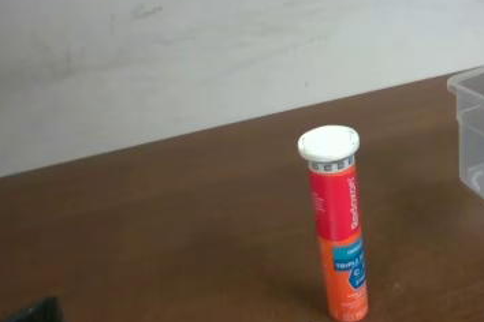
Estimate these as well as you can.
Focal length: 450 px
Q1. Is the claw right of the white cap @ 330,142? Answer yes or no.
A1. No.

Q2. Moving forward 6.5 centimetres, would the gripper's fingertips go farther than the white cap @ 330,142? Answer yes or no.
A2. No.

